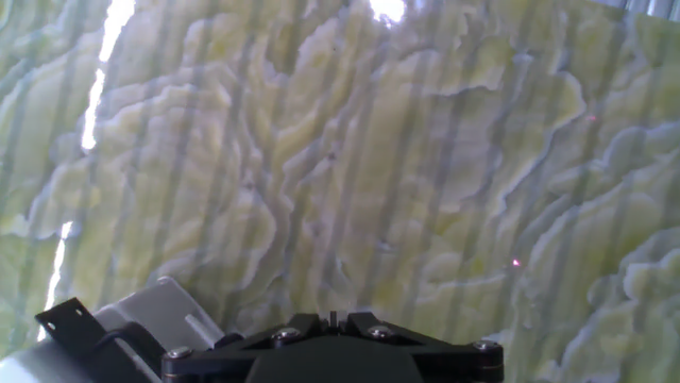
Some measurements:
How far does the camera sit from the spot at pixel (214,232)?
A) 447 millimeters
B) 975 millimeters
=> A
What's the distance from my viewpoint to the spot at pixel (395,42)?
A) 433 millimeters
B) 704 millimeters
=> A
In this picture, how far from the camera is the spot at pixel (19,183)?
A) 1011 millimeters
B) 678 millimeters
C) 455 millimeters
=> C
